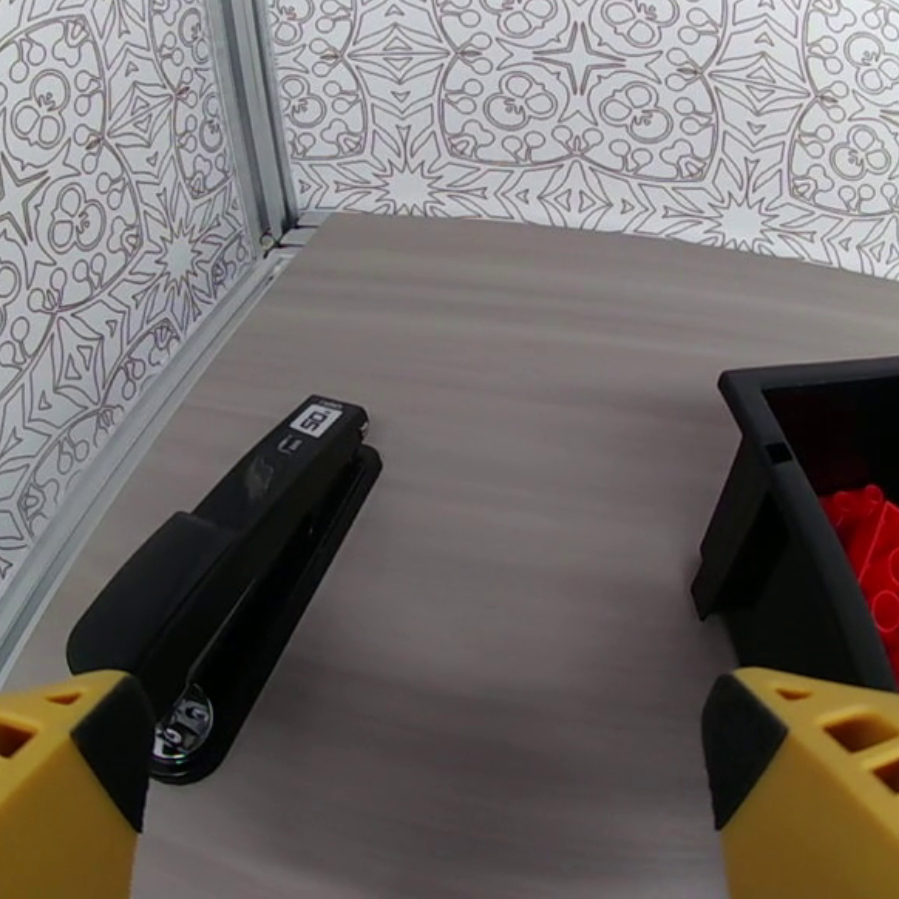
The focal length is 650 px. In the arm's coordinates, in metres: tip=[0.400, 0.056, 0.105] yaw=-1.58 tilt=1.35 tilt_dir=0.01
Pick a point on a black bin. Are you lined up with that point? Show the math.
Black bin: pixel (765, 524)
Spot straight below the gripper: (432, 848)
Error right in the picture ≈ 0.096 m
Error up in the picture ≈ 0.065 m
Picture right, in the arm's axes = (cos(yaw), sin(yaw)) = (cos(-1.58), sin(-1.58)) = (-0.009, -1.000)
Picture up, in the arm's axes = (-sin(yaw), cos(yaw)) = (1.000, -0.009)
Move = error right × picture right + error up × picture up = 0.096 × (-0.009, -1.000) + 0.065 × (1.000, -0.009) = (0.064, -0.097) m
Target = tip + move = (0.400, 0.056) + (0.064, -0.097) = (0.464, -0.041) m
Distance to move = √(0.064² + (-0.097)²) = 0.116 m
Lined up (within 0.02 m)? 0.116 ≥ 0.02, so no
